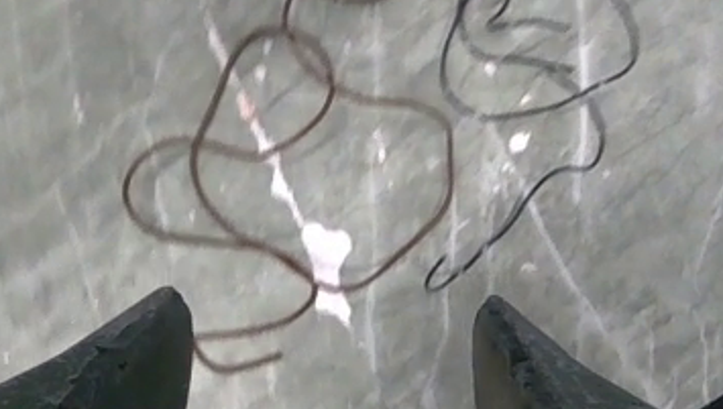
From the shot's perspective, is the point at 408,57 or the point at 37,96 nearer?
the point at 37,96

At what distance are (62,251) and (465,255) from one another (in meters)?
0.14

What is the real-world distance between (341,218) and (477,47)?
7.7 cm

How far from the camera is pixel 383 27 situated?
29.9 centimetres

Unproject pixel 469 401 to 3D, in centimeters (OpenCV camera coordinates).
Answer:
(4.0, 7.3, 32.6)

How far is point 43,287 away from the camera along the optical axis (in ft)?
0.92

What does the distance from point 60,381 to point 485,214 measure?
233 millimetres

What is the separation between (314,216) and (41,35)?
10.4cm

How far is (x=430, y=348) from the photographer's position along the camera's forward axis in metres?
0.32

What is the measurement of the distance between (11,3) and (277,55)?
8.3 centimetres

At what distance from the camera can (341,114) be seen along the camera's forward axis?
29.9cm

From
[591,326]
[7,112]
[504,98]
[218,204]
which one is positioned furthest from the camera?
[591,326]

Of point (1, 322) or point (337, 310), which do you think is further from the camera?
point (337, 310)

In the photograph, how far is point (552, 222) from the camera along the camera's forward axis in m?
0.33

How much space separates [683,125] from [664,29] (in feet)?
0.12

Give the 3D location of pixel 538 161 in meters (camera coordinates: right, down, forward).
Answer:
(0.065, -0.016, 0.321)

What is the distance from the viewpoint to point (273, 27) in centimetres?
28.7

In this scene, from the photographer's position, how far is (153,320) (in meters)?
0.12

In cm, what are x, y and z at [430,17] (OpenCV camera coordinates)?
(2.4, -6.5, 30.2)

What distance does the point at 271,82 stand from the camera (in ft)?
0.95

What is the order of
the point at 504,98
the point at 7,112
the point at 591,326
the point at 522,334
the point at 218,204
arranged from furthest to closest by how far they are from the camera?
the point at 591,326
the point at 504,98
the point at 218,204
the point at 7,112
the point at 522,334

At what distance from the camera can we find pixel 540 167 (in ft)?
1.05

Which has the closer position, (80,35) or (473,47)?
(80,35)
